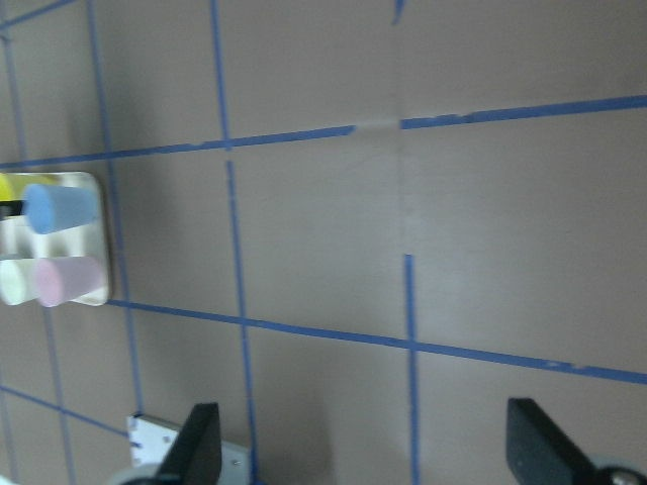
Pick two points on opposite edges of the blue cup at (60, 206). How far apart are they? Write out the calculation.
True size: about 6.6 cm
Endpoints: (60, 186), (60, 229)
Apparent size = 229 - 186 = 43 px
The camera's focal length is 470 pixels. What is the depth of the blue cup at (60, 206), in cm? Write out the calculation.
Distance from the camera = focal length * true size / apparent size = 470 * 6.6 / 43 = 72.1 cm
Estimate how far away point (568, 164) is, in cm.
41.8
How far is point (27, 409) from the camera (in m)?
0.973
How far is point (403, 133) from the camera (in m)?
0.489
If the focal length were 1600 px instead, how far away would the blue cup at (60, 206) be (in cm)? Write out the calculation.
Distance from the camera = focal length * true size / apparent size = 1600 * 6.6 / 43 = 245.6 cm
